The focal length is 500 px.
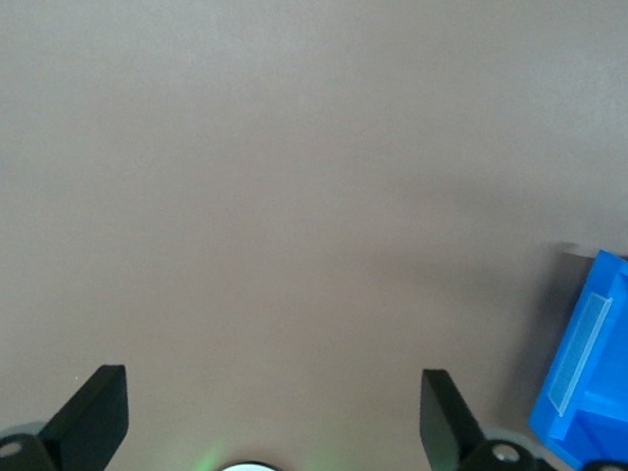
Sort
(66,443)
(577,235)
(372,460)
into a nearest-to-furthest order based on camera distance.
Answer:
(66,443)
(577,235)
(372,460)

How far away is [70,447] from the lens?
118mm

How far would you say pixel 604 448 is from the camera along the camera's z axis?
58.6 centimetres

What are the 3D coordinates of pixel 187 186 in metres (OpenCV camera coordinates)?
(-0.157, -0.061, 0.615)

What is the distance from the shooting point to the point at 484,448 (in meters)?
0.11

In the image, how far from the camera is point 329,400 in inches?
26.55

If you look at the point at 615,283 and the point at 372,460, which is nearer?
the point at 615,283

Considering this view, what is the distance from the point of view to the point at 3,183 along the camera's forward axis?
63.3 cm

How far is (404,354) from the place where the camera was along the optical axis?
0.65 meters

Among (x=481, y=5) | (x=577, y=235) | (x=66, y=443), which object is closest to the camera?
(x=66, y=443)

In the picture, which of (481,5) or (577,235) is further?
(577,235)

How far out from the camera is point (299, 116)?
583mm

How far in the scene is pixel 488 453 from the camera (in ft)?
0.35

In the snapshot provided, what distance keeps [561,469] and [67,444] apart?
708mm

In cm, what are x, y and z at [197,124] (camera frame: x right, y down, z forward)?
(-14.0, -13.4, 59.4)

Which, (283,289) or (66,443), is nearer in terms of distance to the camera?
(66,443)

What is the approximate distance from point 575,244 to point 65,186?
0.63 m

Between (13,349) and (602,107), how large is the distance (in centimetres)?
81.5

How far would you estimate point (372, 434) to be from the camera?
2.237 feet

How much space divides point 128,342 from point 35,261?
0.537 feet

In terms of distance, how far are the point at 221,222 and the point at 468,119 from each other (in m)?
0.32

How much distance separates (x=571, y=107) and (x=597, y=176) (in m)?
0.09

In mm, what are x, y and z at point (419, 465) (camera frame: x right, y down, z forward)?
(142, 309, 688)
